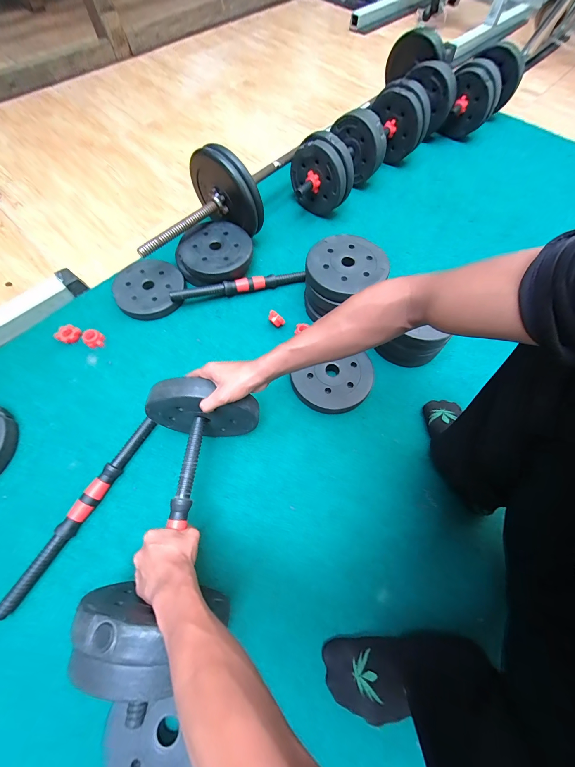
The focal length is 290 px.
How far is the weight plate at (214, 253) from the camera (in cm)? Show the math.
Edge pixels: (175, 252), (253, 252)
True size ~ 20.3 cm
Apparent size = 253 - 175 = 78 px
Distance from the camera = focal length * true size / apparent size = 290 * 20.3 / 78 = 75.5 cm
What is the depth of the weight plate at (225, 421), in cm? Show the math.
Edge pixels: (147, 400), (259, 416)
True size ~ 20.1 cm
Apparent size = sqrt((259 - 147)**2 + (416 - 400)**2) = 113 px
Distance from the camera = focal length * true size / apparent size = 290 * 20.1 / 113 = 51.6 cm
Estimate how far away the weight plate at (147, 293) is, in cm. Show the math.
Edge pixels: (111, 288), (184, 288)
True size ~ 18.5 cm
Apparent size = 184 - 111 = 73 px
Distance from the camera = focal length * true size / apparent size = 290 * 18.5 / 73 = 73.5 cm
